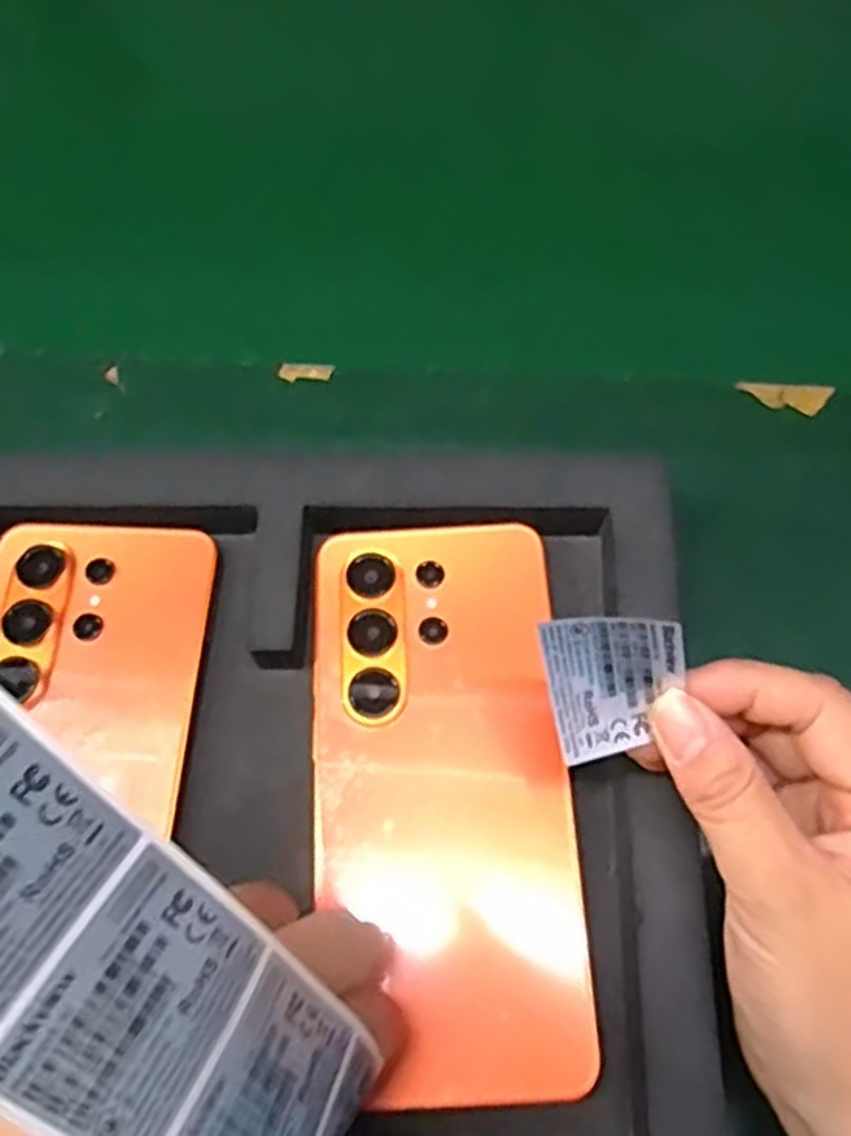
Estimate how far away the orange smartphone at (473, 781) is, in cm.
27.2
